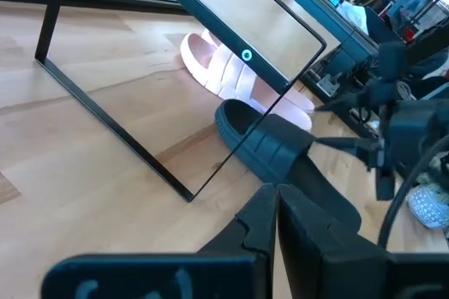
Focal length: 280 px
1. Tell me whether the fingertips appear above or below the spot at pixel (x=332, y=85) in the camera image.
Below
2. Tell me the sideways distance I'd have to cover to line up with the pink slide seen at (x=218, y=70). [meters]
Left 0.058 meters
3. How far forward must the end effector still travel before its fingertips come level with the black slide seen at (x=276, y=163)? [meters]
0.213 meters
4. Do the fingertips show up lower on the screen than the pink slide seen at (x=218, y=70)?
Yes
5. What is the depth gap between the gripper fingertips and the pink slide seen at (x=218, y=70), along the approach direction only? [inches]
12.8 inches
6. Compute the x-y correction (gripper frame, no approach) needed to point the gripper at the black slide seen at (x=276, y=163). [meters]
Right 0.020 meters; down 0.078 meters
